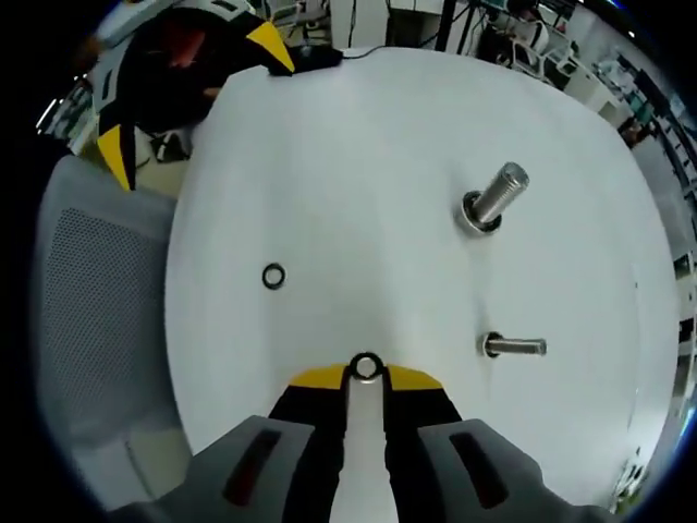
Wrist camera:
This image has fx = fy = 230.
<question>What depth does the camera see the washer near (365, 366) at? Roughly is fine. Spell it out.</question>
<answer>Thirteen centimetres.</answer>
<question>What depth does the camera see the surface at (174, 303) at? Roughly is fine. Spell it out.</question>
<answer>Fifteen centimetres.</answer>
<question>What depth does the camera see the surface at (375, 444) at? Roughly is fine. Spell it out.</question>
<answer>Twelve centimetres.</answer>
